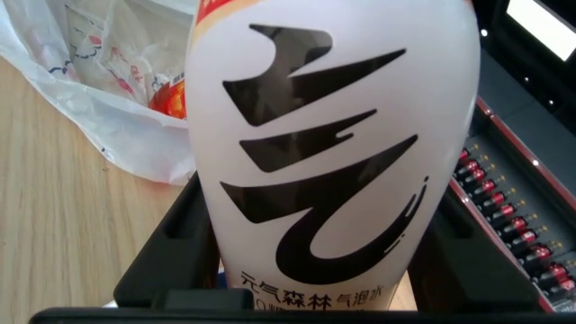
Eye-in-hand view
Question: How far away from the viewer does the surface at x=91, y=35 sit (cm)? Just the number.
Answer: 30.3

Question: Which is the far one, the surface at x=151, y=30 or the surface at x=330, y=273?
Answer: surface at x=151, y=30

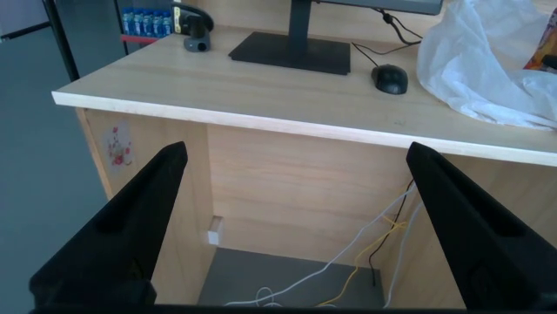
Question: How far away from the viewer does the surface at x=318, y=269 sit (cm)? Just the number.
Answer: 125.7

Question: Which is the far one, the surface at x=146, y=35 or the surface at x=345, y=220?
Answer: surface at x=146, y=35

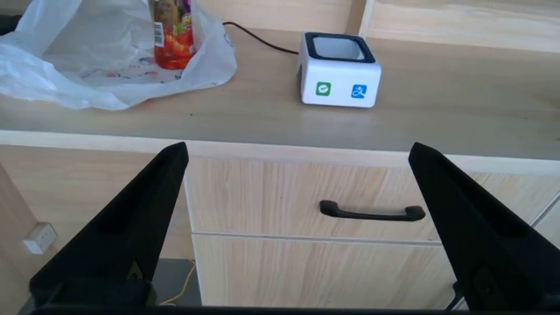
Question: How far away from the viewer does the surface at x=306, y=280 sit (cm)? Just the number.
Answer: 46.6

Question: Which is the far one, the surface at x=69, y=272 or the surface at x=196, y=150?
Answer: surface at x=196, y=150

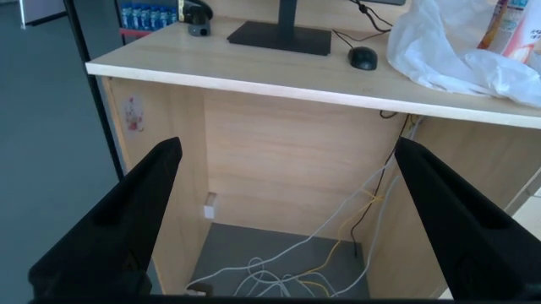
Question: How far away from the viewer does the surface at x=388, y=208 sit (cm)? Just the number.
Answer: 107.6

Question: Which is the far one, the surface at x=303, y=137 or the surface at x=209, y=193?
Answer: surface at x=209, y=193

